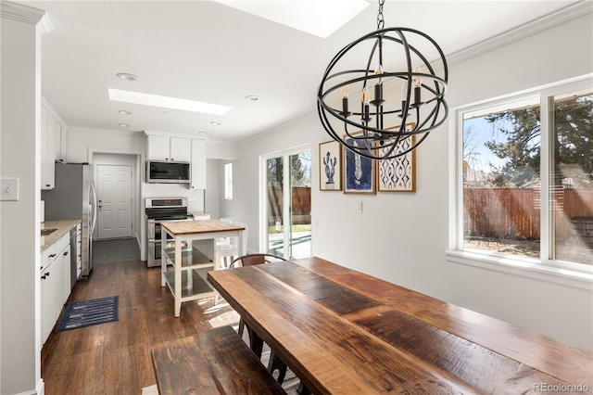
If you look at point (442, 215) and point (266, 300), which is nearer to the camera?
point (266, 300)

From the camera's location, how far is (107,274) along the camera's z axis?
4414 mm

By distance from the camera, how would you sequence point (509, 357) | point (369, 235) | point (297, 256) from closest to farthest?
point (509, 357)
point (369, 235)
point (297, 256)

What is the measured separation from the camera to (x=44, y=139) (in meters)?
3.39

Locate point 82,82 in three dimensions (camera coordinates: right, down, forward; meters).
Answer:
(-2.08, -1.12, 2.82)

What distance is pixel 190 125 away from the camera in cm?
470

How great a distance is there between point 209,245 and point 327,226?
146cm

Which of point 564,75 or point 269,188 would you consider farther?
point 269,188

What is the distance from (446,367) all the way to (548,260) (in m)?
1.55

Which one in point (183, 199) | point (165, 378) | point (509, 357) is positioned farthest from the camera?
point (183, 199)

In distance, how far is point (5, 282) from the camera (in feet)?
5.41

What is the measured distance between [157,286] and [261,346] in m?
2.38

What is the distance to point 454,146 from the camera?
7.79ft

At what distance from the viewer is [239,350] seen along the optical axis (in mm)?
1522

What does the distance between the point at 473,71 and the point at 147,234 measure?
5091mm

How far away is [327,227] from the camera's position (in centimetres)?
371

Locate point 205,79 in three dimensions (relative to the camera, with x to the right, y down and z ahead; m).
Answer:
(-0.86, -1.12, 2.75)

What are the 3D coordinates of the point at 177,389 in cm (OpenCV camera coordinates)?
(-49, 79, 120)

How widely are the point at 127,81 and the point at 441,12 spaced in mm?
2688

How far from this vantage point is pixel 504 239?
215cm

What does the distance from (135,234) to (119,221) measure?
1.65ft

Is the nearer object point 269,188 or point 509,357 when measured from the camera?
point 509,357

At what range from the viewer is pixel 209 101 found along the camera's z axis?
135 inches
